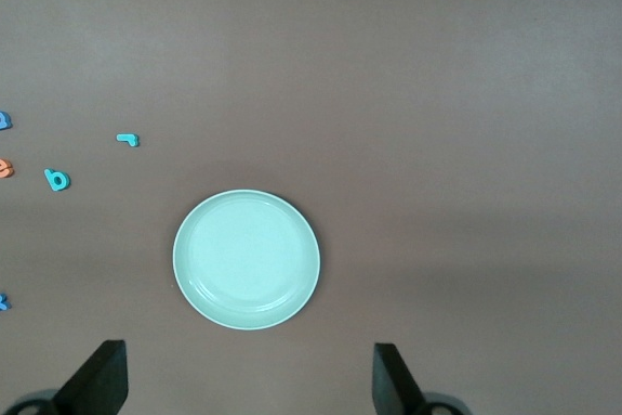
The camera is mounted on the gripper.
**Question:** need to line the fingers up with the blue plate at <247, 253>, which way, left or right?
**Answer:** left

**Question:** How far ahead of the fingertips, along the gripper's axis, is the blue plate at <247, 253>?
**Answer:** 412 mm

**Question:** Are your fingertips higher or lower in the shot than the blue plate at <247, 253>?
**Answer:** lower

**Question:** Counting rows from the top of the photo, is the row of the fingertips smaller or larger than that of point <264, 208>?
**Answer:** larger

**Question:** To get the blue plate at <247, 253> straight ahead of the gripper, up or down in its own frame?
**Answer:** down

